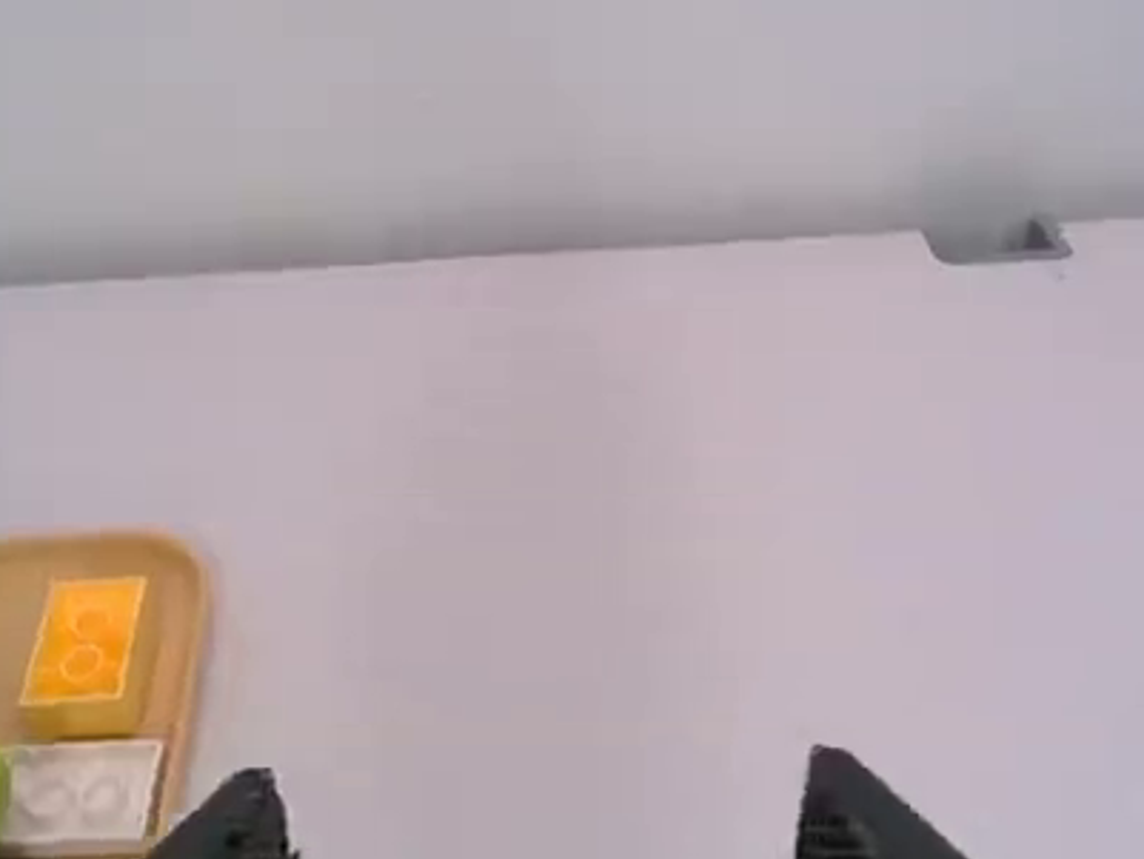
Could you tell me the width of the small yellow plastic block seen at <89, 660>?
3.7 cm.
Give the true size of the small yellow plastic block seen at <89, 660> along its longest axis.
5.2 cm.
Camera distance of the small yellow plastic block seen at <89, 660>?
35.3 cm.
